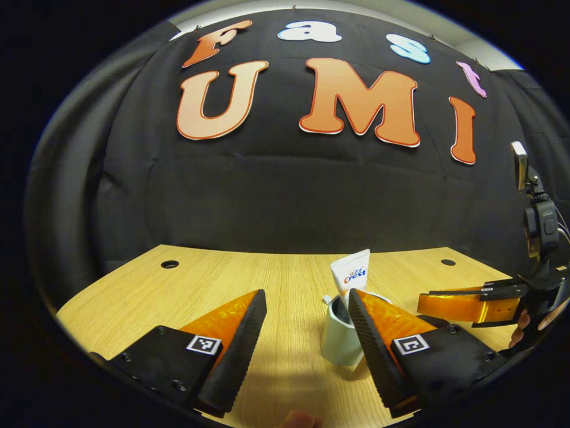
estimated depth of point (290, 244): 56.4 centimeters
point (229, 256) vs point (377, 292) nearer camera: point (377, 292)
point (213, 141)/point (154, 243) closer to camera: point (213, 141)
